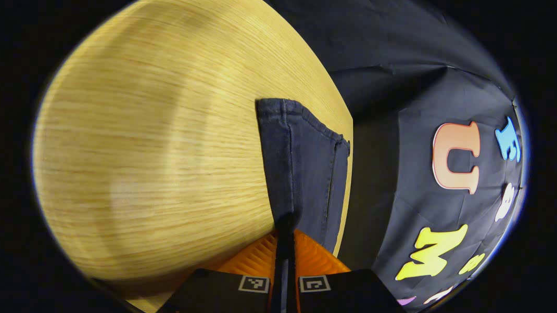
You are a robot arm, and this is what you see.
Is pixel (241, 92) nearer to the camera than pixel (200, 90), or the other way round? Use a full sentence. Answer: Of pixel (200, 90) and pixel (241, 92), the camera is closer to pixel (200, 90).
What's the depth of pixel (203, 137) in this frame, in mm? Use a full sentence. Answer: Pixel (203, 137) is at a depth of 79mm.
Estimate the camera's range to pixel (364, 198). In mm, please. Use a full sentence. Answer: The depth of pixel (364, 198) is 555mm.
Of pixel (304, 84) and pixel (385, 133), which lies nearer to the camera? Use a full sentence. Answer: Pixel (304, 84) and pixel (385, 133) differ in depth, and the closer of them is pixel (304, 84).
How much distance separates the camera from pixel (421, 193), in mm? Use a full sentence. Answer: From the lens, pixel (421, 193) is about 423mm away.
